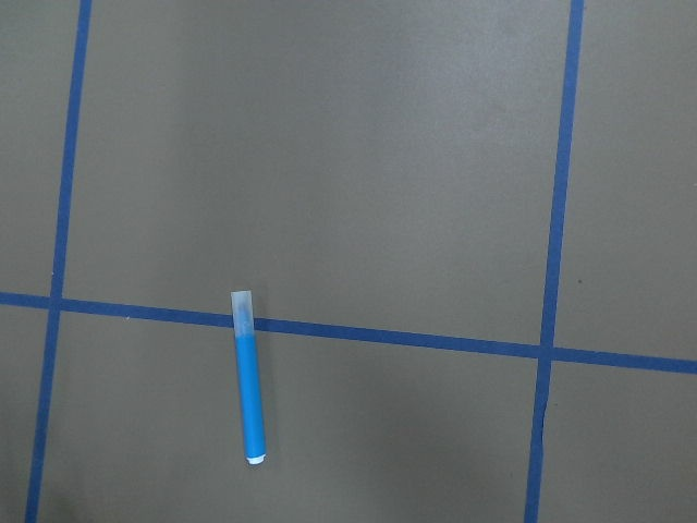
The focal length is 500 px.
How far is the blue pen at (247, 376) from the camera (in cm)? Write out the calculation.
Physical span: about 13.2 cm
Endpoints: (240, 291), (256, 463)
Apparent span = sqrt((256 - 240)^2 + (463 - 291)^2) = 173 px
Depth = focal length * physical span / apparent span = 500 * 13.2 / 173 = 38.2 cm
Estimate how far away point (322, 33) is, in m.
0.405
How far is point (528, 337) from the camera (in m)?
0.387
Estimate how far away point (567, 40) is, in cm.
39.3
